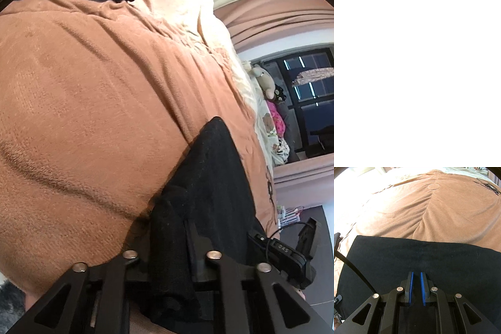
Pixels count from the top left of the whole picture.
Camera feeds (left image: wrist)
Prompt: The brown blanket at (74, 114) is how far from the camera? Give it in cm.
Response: It's about 9.2 cm away.

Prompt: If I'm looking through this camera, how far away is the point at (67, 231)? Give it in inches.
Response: 2.7 in.

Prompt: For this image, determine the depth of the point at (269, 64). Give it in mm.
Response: Somewhere near 1624 mm.

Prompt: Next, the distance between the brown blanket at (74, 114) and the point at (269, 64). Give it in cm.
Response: About 258.1 cm, straight-line.

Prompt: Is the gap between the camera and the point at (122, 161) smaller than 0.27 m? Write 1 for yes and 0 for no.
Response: 1

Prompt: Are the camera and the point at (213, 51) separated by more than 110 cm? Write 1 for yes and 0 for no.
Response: 0

